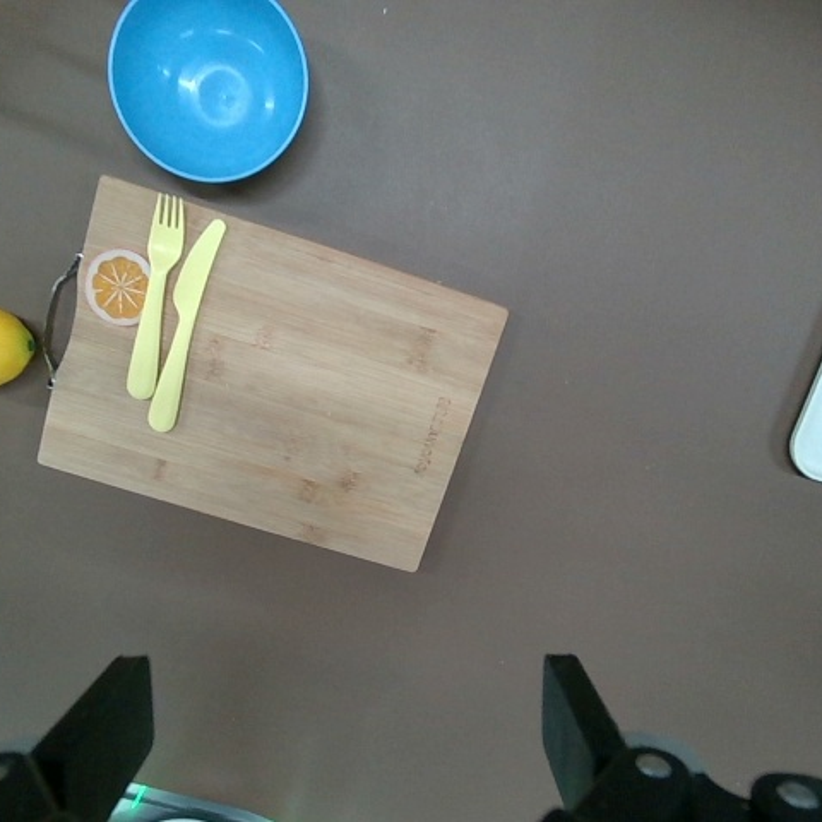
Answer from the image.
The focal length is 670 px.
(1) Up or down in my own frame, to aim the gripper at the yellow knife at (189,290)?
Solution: up
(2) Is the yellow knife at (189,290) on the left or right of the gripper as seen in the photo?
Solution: left
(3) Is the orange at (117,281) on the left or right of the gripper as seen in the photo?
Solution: left
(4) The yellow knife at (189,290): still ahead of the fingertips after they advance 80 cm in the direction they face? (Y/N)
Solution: N
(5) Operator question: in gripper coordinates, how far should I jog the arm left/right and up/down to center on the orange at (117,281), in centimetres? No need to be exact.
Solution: 20 cm left; 14 cm up
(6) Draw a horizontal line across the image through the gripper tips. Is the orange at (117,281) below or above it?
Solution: above
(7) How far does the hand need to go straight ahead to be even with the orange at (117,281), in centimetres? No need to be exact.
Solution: approx. 35 cm
